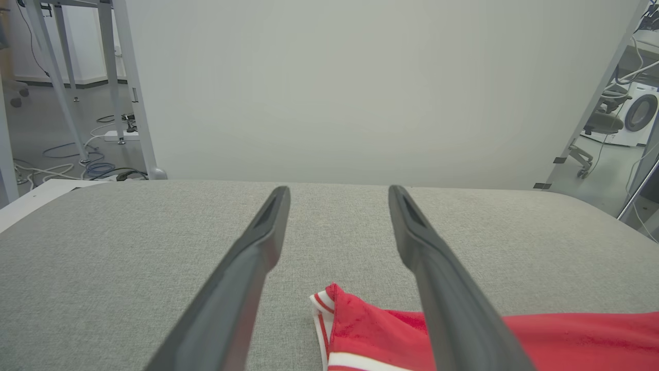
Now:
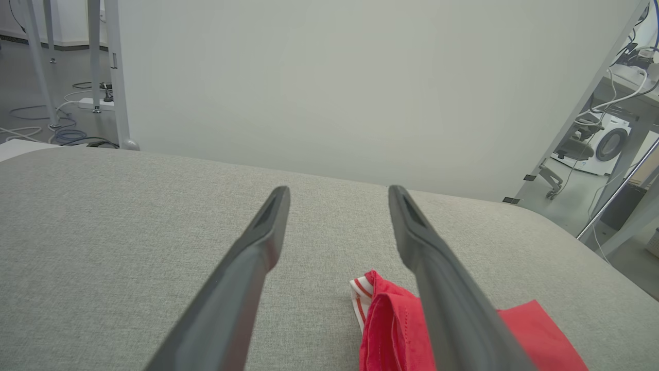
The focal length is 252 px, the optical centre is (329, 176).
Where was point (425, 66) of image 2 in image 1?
[437, 60]
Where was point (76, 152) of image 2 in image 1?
[111, 188]
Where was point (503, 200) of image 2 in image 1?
[534, 186]
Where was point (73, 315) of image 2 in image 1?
[131, 352]
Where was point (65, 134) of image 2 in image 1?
[95, 168]
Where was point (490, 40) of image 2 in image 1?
[503, 25]
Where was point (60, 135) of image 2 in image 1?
[91, 169]
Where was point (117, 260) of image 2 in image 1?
[164, 293]
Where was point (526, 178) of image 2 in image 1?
[556, 161]
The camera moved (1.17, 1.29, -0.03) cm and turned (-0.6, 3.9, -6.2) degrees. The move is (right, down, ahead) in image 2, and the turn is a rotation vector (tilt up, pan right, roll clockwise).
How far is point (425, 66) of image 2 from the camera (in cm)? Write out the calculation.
Match in image 1: (437, 60)
Lens distortion: small
Without the rotation = (437, 60) rotated by (0.6, -3.9, 6.2) degrees = (429, 71)
Parallax in y = 71 - 66 = 5 px, too small to triangulate
Depth ≈ 61.2 cm
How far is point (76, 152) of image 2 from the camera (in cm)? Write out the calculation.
Match in image 1: (111, 188)
Lens distortion: too large to triangulate
Depth ≈ 38.2 cm
